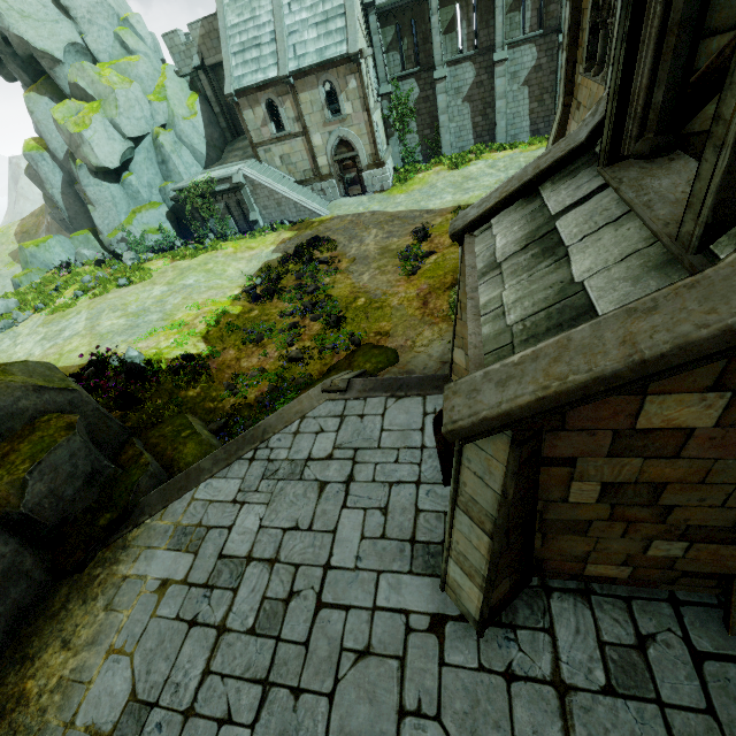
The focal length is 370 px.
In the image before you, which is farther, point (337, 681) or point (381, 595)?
point (381, 595)

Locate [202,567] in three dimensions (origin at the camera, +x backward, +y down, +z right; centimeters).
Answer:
(-711, 386, -319)

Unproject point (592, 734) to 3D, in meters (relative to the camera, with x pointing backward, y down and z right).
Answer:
(-4.36, 4.34, 2.66)

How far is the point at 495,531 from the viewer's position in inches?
156

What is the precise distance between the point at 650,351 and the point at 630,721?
489 cm

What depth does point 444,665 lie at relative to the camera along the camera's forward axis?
16.9 ft

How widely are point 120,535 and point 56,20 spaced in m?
32.7

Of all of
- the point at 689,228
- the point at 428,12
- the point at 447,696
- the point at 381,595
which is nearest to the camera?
the point at 689,228

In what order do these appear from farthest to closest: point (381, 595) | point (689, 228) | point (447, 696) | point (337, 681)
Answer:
point (381, 595)
point (337, 681)
point (447, 696)
point (689, 228)

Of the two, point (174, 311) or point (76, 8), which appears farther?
point (76, 8)

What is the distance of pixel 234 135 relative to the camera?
2908 cm

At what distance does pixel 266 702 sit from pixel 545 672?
3937 mm

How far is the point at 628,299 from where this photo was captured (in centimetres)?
303

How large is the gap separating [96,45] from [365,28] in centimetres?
1768

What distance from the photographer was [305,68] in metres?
21.4

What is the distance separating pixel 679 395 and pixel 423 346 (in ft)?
30.2

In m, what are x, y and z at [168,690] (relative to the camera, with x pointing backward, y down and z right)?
(-5.74, 5.03, -3.11)

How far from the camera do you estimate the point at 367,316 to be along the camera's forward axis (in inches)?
562

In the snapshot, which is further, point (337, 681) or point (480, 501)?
point (337, 681)

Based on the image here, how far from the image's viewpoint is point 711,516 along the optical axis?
12.5 feet

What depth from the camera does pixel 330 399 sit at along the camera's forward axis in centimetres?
972

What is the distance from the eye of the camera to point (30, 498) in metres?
7.48

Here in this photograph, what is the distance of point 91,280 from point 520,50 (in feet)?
97.8
